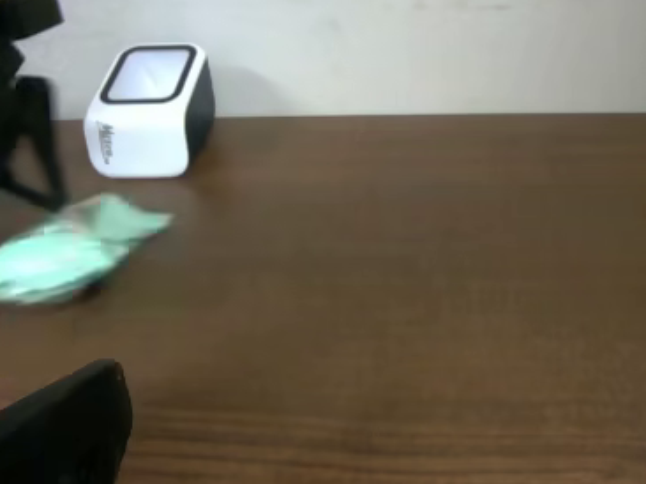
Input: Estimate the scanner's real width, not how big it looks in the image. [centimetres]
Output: 11.5
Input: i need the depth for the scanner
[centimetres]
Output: 49.6
